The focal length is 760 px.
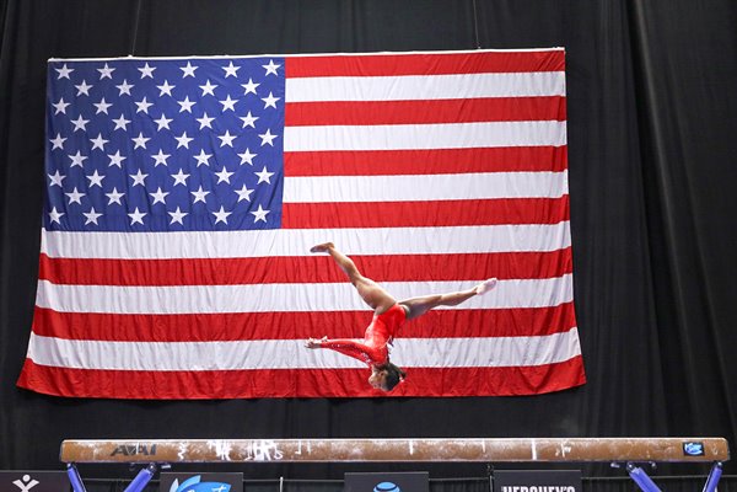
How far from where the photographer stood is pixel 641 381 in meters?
7.95

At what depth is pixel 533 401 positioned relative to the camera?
314 inches

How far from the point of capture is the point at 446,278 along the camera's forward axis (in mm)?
8094

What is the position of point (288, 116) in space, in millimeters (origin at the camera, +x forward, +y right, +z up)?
(8516, -897, 1445)

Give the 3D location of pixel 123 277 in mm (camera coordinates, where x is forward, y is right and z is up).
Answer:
(8281, -2657, -340)

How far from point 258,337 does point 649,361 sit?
411 centimetres

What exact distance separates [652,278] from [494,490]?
3.10m

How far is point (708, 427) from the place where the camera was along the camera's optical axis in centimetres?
782

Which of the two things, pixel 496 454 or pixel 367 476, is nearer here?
pixel 496 454

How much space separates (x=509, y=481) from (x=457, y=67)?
445 cm

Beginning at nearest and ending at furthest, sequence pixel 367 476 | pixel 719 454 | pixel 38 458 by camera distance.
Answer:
pixel 719 454 < pixel 367 476 < pixel 38 458

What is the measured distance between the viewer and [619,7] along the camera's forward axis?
879 centimetres

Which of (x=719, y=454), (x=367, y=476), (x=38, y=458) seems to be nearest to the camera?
(x=719, y=454)

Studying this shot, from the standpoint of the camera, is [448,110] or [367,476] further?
[448,110]

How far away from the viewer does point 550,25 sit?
8.79 m

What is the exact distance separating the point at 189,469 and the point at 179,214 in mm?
2707

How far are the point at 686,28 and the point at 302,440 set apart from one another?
6450 mm

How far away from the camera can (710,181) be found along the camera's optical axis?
8.34 m

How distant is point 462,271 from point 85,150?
443 cm

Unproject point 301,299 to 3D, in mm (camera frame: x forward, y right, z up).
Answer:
(8117, -712, -568)

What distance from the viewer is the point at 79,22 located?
9.05m

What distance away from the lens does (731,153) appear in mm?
8414

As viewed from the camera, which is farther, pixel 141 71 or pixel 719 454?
pixel 141 71
